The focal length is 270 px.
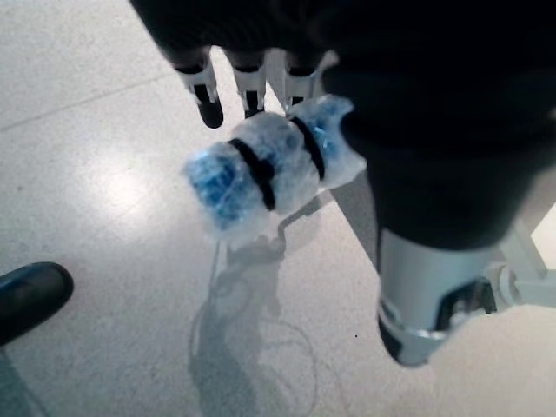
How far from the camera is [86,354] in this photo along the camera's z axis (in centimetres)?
35.0

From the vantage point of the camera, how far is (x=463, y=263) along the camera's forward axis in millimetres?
76

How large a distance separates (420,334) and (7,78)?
57.7 cm

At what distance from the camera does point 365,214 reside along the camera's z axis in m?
0.522

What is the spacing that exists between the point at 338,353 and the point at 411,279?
40.9 cm

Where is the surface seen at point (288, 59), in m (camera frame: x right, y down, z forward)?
(0.002, -0.078, 0.129)

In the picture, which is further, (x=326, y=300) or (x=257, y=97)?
(x=326, y=300)

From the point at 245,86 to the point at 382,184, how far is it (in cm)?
12.0

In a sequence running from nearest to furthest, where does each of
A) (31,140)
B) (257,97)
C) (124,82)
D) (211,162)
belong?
1. (211,162)
2. (257,97)
3. (31,140)
4. (124,82)

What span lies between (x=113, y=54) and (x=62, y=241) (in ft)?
0.986

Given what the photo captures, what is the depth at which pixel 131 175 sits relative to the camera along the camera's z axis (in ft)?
1.339

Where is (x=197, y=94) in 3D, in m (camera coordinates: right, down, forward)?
(-0.045, -0.068, 0.143)

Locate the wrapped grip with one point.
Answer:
[261, 169]

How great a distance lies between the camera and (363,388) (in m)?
0.451

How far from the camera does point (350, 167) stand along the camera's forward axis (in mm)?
133

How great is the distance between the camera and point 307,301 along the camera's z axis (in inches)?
17.75

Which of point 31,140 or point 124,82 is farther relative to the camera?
point 124,82

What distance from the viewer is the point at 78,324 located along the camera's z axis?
35.4cm
